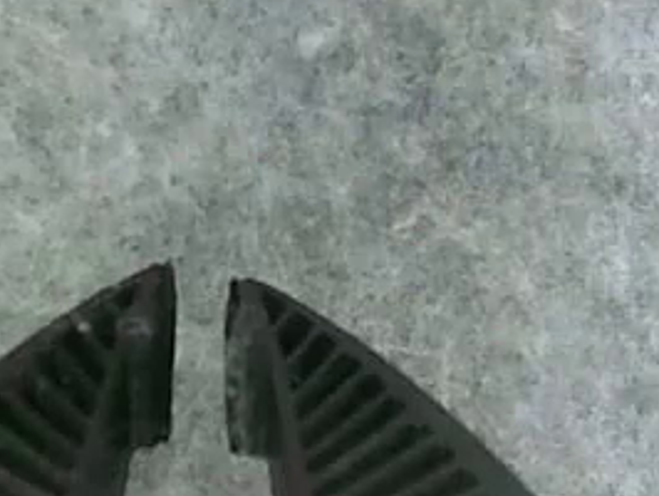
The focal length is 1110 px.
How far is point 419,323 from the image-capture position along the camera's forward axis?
0.15 meters

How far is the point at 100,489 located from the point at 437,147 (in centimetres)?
7.4

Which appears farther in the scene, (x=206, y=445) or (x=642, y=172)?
(x=642, y=172)

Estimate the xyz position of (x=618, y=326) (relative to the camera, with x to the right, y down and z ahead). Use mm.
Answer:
(42, 11, 167)

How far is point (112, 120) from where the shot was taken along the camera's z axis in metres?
0.14

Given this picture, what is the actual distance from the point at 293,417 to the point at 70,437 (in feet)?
0.07

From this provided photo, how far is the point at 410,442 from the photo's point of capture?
106mm

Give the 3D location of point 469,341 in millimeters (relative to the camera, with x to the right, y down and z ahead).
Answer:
(19, 13, 158)

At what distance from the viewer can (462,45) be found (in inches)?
6.20

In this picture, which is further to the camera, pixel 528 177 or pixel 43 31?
pixel 528 177

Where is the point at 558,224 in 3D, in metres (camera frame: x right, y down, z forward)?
(0.033, -0.004, 0.163)

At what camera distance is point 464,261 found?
0.518 ft

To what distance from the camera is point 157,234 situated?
14.2 cm

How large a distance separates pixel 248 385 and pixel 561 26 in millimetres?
78

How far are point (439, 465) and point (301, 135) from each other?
59mm

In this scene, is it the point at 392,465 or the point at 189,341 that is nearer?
the point at 392,465

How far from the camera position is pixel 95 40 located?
0.14 meters

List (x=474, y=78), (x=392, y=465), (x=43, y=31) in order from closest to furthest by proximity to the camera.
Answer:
(x=392, y=465)
(x=43, y=31)
(x=474, y=78)

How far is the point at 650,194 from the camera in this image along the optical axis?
6.64 inches

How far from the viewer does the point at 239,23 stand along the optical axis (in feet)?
0.48

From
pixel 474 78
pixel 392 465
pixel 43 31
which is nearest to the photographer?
pixel 392 465

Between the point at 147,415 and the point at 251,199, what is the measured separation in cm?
3.9

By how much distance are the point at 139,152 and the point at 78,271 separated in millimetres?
17
